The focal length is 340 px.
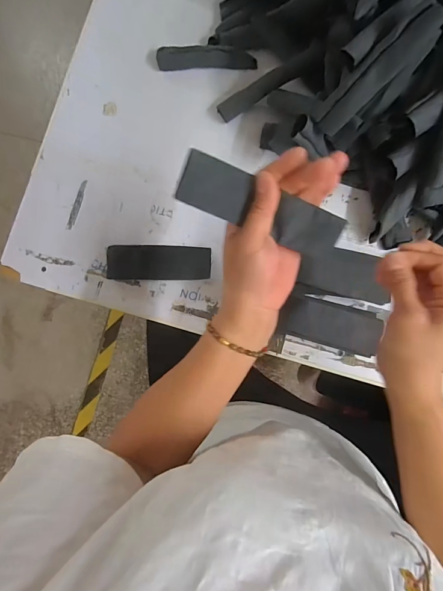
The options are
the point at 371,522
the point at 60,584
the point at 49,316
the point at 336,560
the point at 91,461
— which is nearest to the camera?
the point at 60,584

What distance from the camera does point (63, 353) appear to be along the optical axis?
1.27 m

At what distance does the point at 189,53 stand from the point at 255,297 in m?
0.44

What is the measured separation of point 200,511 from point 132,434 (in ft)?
0.45

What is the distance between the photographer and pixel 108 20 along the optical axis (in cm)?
53.9

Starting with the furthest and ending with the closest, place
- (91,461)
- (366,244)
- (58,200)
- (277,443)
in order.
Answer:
(58,200), (366,244), (277,443), (91,461)

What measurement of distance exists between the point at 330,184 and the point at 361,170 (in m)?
0.23

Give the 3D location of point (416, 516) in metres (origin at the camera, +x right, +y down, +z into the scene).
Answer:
(0.177, 0.202, 0.313)

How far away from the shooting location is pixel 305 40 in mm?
494

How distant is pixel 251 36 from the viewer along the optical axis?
526mm

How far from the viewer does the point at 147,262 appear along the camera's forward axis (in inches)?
19.96

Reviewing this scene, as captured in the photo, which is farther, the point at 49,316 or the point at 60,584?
the point at 49,316

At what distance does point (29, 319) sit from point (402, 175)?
1.30 meters

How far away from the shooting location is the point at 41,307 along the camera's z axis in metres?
1.29

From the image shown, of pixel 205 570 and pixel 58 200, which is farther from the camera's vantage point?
pixel 58 200

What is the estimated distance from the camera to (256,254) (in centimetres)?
28.8

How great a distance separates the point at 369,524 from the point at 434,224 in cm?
38.7

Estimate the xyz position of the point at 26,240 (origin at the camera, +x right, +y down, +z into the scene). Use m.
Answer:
(-0.302, -0.085, 0.531)

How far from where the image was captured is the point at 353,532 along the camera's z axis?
0.23 meters

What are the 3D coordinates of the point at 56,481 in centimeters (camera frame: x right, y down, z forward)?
(-12.4, 13.9, 25.7)

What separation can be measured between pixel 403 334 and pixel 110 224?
0.42 metres

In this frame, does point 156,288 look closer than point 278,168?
No

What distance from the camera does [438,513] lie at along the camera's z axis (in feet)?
0.98
